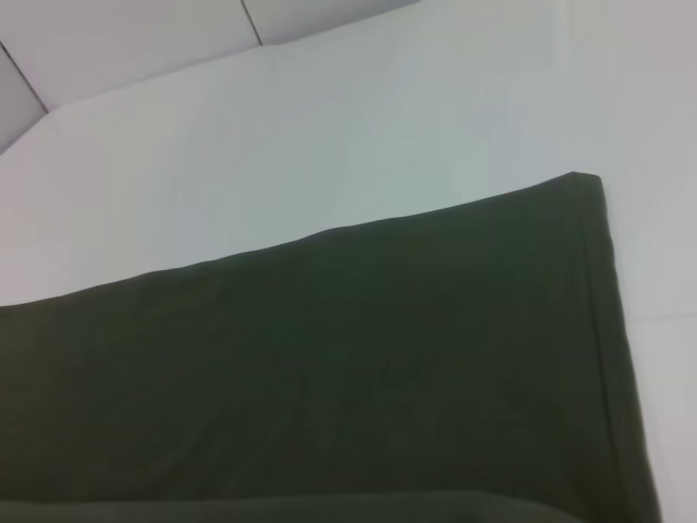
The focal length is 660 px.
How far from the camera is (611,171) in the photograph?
1.347ft

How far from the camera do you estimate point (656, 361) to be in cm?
29.6

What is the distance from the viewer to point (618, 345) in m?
0.302

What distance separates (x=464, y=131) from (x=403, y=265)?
16.3cm

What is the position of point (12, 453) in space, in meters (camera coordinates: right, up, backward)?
(-0.211, -0.118, -0.410)

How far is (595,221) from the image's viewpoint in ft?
1.248

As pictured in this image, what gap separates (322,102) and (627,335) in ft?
1.477

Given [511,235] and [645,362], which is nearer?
[645,362]

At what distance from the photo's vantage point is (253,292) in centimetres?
44.9

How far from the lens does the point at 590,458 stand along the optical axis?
0.260m

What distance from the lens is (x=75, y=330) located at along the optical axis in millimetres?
499

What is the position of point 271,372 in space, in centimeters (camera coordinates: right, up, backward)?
(-4.8, -6.2, -37.7)

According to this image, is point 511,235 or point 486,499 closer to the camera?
point 486,499

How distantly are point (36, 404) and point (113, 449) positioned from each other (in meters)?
0.100

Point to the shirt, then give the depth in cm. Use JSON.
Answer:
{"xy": [328, 372], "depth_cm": 36.0}

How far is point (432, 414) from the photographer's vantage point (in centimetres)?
31.1

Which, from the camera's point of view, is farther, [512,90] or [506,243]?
[512,90]

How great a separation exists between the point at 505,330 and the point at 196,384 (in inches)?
7.26
